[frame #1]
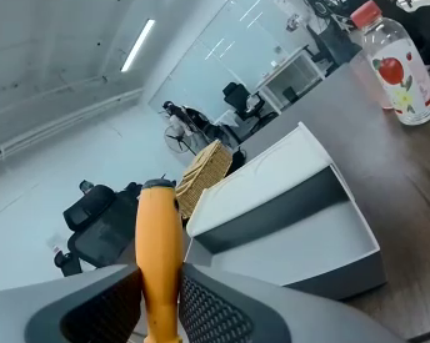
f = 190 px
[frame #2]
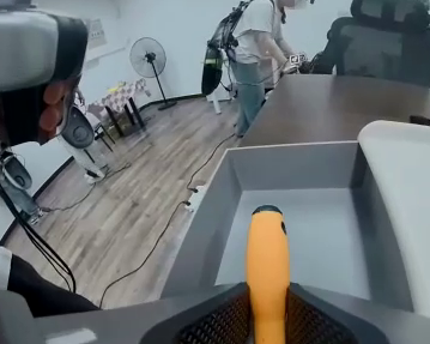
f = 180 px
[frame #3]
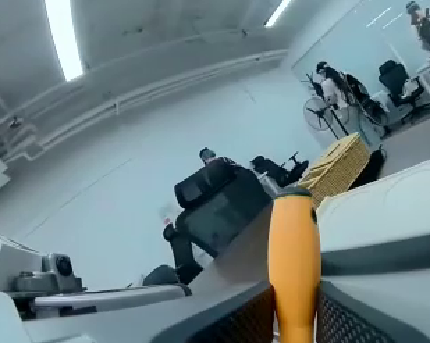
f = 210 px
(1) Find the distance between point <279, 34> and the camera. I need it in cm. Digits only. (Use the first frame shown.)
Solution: 312
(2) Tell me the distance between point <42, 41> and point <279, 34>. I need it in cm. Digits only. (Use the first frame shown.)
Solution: 406
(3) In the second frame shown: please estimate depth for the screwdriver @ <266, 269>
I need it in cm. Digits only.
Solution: 9
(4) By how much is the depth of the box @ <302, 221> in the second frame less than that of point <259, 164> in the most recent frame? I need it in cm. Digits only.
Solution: 336
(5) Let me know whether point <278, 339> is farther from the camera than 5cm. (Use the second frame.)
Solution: yes
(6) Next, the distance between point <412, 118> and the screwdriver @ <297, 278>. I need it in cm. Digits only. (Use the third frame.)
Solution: 380
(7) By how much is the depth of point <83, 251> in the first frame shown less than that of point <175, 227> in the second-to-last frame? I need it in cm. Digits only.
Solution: 37
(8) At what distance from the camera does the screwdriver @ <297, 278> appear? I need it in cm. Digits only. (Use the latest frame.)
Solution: 9
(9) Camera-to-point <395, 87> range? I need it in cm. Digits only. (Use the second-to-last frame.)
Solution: 36
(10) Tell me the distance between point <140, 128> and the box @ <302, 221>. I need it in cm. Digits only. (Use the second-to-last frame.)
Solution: 330
